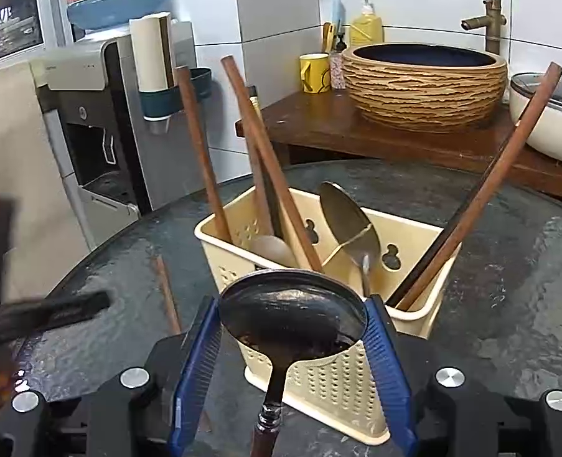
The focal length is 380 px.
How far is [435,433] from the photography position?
64 millimetres

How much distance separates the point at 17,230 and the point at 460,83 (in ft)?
3.865

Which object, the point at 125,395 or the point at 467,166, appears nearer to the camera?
the point at 125,395

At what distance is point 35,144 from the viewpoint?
91.2 centimetres

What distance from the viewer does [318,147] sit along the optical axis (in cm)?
80.1

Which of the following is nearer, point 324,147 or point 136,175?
point 324,147

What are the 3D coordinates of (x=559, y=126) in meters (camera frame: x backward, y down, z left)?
(-0.515, -0.168, -0.481)

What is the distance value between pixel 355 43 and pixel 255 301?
1065 mm

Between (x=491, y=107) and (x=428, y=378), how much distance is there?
0.785 metres

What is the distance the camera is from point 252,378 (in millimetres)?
308

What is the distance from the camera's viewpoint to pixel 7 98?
2.617 ft

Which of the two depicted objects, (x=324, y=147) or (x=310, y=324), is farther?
(x=324, y=147)

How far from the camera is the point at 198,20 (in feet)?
2.823

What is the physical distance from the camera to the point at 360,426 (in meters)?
0.248

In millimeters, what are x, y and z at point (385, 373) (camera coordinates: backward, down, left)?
(-89, 37, -26)

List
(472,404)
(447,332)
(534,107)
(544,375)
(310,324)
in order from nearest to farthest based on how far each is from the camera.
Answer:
1. (472,404)
2. (310,324)
3. (534,107)
4. (544,375)
5. (447,332)

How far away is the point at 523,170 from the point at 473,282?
0.333m

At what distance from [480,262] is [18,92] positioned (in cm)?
111.8

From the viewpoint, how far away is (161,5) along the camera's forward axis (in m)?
0.830

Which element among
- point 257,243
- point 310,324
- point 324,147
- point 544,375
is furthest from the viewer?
point 324,147

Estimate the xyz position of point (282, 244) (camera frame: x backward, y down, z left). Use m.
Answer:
(-0.209, 0.009, -0.001)

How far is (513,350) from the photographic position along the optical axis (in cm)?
29.5

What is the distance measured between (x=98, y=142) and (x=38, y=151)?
194 millimetres
